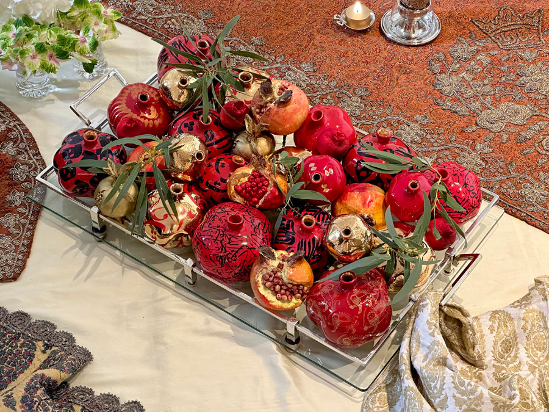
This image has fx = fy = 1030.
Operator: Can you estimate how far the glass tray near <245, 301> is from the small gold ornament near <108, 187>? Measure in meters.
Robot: 0.23 m
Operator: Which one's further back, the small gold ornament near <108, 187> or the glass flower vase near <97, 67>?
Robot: The glass flower vase
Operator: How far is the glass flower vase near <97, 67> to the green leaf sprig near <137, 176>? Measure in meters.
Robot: 0.39 m
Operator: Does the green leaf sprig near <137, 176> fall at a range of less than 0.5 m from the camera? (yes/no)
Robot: No
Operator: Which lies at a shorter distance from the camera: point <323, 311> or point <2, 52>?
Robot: Point <323, 311>
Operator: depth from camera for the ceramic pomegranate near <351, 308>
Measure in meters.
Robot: 1.24 m
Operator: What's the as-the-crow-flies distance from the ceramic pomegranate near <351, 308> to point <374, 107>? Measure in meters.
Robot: 0.51 m
